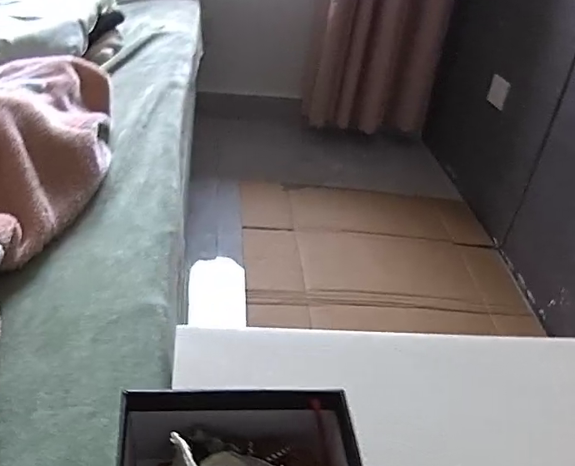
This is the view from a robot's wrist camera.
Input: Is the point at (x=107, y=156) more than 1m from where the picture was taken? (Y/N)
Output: N
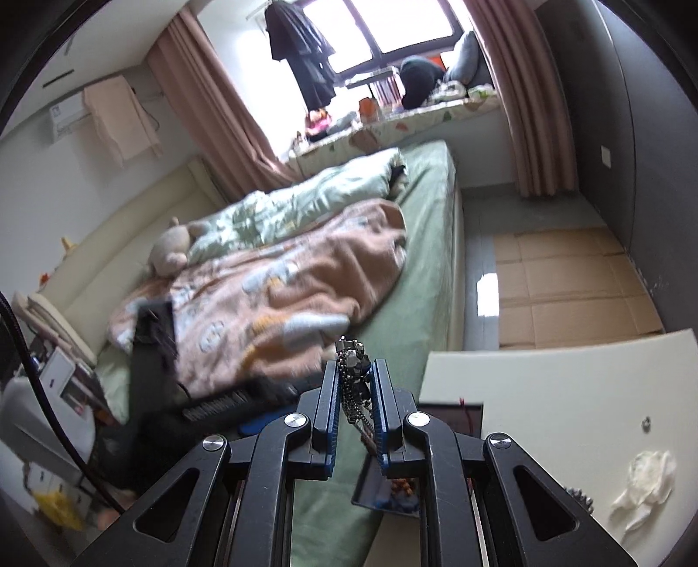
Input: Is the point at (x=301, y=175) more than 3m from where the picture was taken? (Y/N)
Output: N
